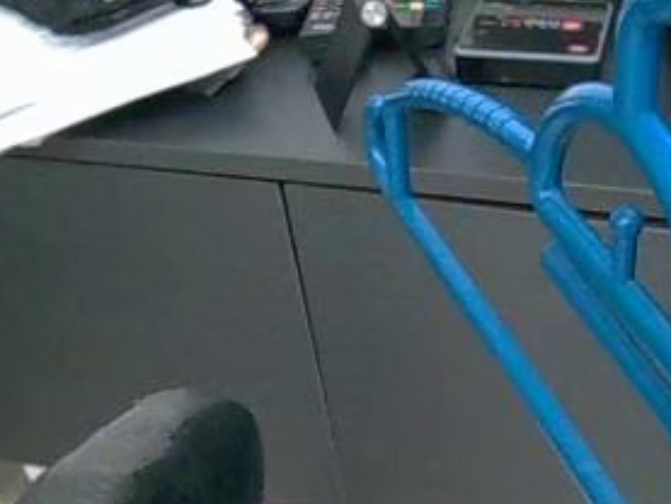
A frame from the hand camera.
Quick check: how far is the point at 134,59 from the point at 652,175 in centimeters?
53.5
Let me know the depth of the point at 78,158. (in centimeters)
65.8
Looking at this photo, what's the depth of the point at 475,105 in centimeters?
25.8
For this image, is the point at 78,151 less than 200cm away from the camera?
Yes
what is the distance from camera to the point at 134,59 minus the distance to the point at 396,119
(in centimeters)
33.8
Where along the depth axis is the point at 558,236, counting from the camera in centimeters?
21.5
does the point at 652,175 sit further than 30cm away from the lens
No
